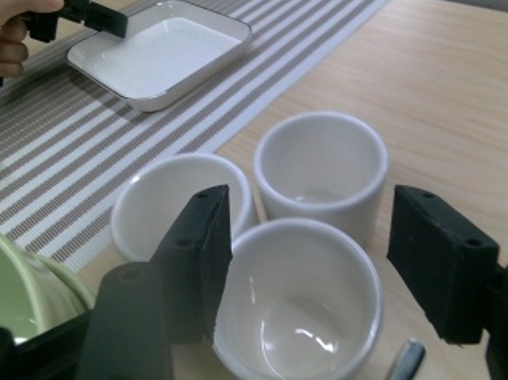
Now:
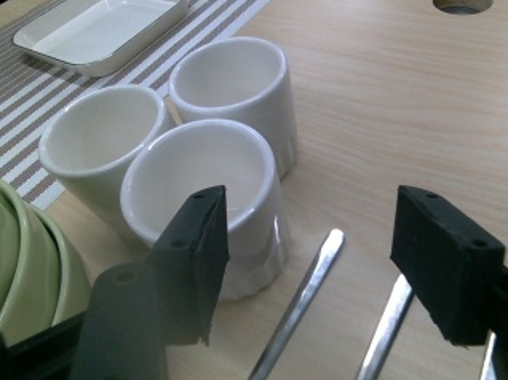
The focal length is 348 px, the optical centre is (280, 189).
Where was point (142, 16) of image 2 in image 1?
[201, 46]
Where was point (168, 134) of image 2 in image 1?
[257, 236]
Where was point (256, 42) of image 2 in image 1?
[351, 122]
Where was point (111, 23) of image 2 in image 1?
[168, 49]
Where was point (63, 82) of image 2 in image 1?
[112, 114]
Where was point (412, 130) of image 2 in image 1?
[502, 225]
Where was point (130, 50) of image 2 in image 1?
[189, 86]
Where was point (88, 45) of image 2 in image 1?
[144, 72]
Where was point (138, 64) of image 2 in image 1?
[195, 101]
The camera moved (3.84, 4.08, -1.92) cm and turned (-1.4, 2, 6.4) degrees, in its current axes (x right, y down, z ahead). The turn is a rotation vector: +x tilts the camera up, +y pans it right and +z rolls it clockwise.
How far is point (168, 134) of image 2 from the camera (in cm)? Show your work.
Same point in image 1: (257, 236)
Lens distortion: small
Without the rotation = (257, 236) rotated by (1.4, -2, -6.4) degrees = (250, 230)
Disparity in y = 230 - 134 = 96 px
Pixels from centre = 230 - 189 = 41 px
Depth = (focal length · move down - pixels from centre · move ahead) / disparity = (348 · 4.08 - 41 · (-1.92)) / 96 = (1419.84 - (-78.72)) / 96 = 1498.56 / 96 = 15.6 cm
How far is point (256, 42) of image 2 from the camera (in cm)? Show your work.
Same point in image 1: (351, 122)
Lens distortion: small
Without the rotation = (351, 122) rotated by (1.4, -2, -6.4) degrees = (330, 107)
Disparity in x = 330 - 256 = 74 px
Pixels from centre = 330 - 280 = 50 px
Depth = (focal length · move right - pixels from centre · move ahead) / disparity = (348 · 3.84 - 50 · (-1.92)) / 74 = (1336.32 - (-96)) / 74 = 1432.32 / 74 = 19.4 cm
